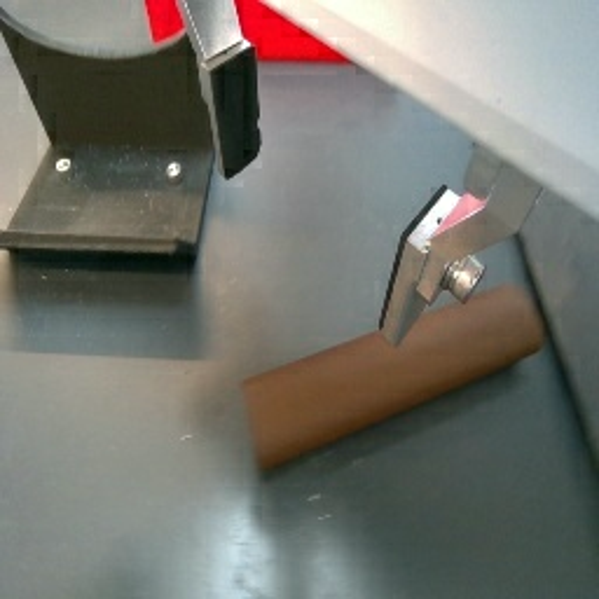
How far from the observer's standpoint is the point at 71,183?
24.5cm

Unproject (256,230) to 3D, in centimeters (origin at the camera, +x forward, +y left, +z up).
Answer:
(23.9, 2.4, 3.4)

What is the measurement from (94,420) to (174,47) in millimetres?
167

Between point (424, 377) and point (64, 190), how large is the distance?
24.0cm

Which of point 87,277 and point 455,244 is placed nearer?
point 455,244

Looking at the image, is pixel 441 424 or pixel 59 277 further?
pixel 59 277

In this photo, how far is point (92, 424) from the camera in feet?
0.585

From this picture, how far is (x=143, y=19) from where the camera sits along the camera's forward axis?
367mm

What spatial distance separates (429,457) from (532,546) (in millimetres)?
49

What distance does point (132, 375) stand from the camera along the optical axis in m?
0.191

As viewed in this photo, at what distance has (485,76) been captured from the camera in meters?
0.061

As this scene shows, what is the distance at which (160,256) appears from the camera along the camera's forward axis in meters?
0.227

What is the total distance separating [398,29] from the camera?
68mm

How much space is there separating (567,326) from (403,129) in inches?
6.31

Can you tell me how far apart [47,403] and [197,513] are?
0.296 ft

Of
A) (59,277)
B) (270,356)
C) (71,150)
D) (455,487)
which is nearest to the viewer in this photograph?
(455,487)

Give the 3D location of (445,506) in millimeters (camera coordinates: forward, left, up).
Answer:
(165, -70, -71)

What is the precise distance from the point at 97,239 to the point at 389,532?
0.175m

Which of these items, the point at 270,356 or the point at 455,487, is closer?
the point at 455,487

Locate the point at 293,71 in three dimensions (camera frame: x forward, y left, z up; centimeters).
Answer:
(32.8, -0.1, 15.4)

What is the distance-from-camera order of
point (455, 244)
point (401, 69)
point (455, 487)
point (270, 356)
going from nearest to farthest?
point (401, 69) → point (455, 244) → point (455, 487) → point (270, 356)

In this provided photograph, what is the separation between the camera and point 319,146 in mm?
280

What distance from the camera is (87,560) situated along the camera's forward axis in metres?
0.152
